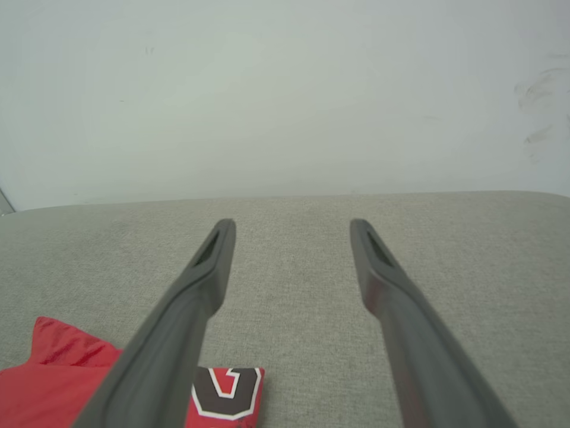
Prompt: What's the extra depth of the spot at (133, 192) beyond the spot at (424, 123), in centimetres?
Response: 20.7 centimeters

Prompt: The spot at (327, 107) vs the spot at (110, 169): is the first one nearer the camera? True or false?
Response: true

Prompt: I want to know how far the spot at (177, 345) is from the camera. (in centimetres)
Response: 6.4 centimeters

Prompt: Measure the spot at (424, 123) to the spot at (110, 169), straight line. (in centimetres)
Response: 74.6 centimeters

